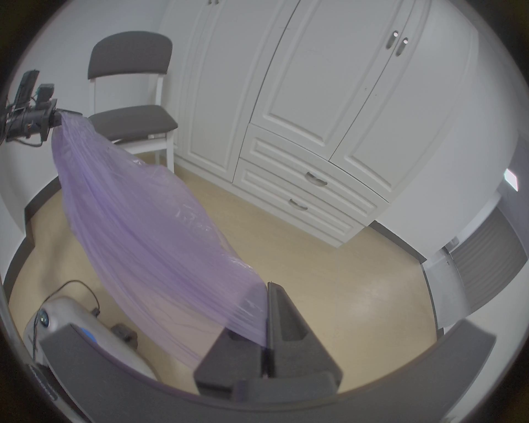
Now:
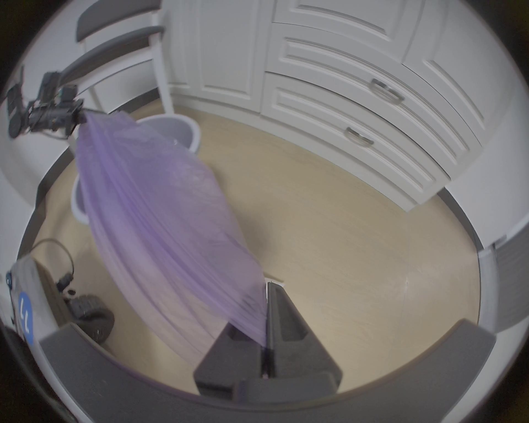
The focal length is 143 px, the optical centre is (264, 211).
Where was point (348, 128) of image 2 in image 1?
[290, 199]
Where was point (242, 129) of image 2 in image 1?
[218, 191]
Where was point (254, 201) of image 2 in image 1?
[230, 251]
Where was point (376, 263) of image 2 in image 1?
[311, 285]
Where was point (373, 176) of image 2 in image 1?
[309, 227]
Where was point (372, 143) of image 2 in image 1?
[306, 208]
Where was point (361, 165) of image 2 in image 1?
[300, 220]
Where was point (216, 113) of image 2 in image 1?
[198, 173]
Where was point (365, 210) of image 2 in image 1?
[303, 251]
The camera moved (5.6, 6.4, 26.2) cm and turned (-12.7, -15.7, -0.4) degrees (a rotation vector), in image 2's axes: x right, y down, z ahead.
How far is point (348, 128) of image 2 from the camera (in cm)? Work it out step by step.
In image 1: (290, 199)
Lens distortion: too large to triangulate
Depth by eye ≈ 40.7 cm
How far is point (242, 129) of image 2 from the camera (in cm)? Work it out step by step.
In image 1: (218, 191)
Lens distortion: too large to triangulate
Depth by eye ≈ 60.9 cm
